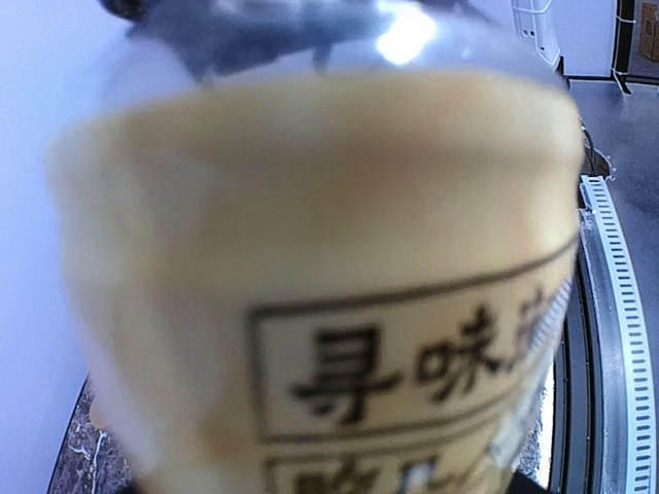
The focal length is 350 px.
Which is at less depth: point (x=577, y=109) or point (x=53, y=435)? point (x=53, y=435)
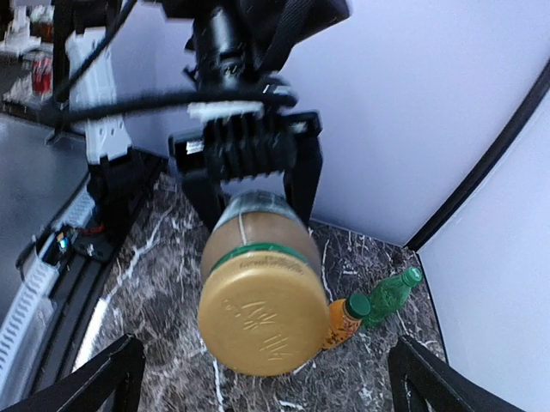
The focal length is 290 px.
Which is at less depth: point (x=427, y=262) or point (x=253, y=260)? point (x=253, y=260)
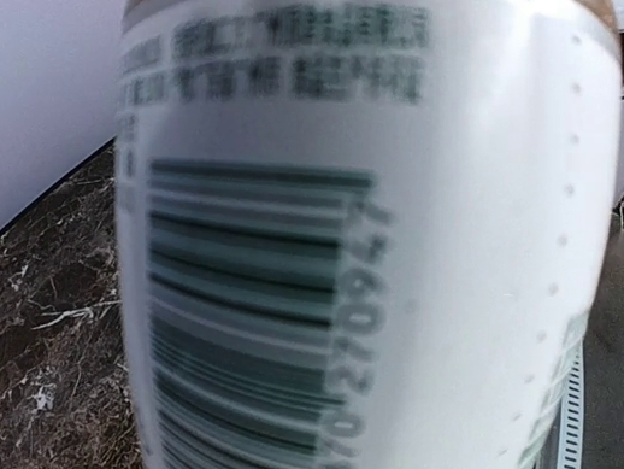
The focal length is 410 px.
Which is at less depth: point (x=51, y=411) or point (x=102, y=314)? point (x=51, y=411)
